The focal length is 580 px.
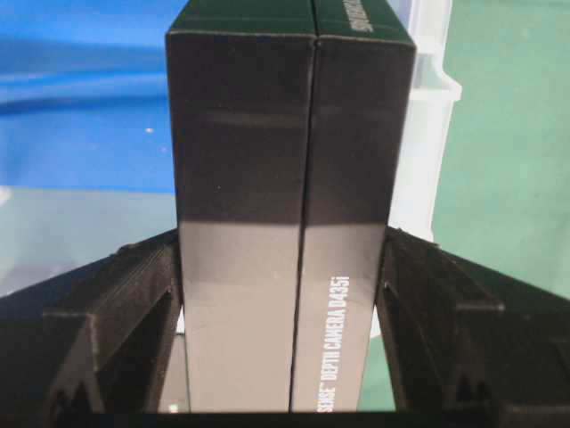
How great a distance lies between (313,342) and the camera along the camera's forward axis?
6.32 inches

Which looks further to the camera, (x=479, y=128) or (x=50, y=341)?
(x=479, y=128)

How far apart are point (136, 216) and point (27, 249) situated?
0.094m

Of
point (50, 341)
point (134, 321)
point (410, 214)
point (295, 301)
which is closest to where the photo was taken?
point (50, 341)

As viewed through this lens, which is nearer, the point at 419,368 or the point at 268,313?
the point at 419,368

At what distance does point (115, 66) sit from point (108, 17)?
1.22 inches

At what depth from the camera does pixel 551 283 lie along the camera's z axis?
48.4 cm

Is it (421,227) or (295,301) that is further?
(421,227)

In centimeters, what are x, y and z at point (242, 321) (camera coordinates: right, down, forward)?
(-1.0, 2.7, 15.7)

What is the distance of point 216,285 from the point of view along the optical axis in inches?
5.92

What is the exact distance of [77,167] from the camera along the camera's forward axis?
16.14 inches

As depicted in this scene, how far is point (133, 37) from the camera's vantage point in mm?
374

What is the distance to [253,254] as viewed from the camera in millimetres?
145

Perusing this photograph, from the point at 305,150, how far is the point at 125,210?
13.07 inches

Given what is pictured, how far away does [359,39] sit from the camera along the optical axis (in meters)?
0.117

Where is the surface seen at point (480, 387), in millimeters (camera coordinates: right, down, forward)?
(31, 26, 91)

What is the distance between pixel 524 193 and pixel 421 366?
1.205ft

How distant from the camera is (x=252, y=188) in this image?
0.442 ft

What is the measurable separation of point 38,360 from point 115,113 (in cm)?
33.7

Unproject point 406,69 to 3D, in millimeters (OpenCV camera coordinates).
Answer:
(26, -31, 120)

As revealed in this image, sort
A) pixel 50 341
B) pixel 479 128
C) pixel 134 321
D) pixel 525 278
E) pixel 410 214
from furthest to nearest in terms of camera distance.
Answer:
1. pixel 525 278
2. pixel 479 128
3. pixel 410 214
4. pixel 134 321
5. pixel 50 341

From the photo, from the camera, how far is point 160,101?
392mm

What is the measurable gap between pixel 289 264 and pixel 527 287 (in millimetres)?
60
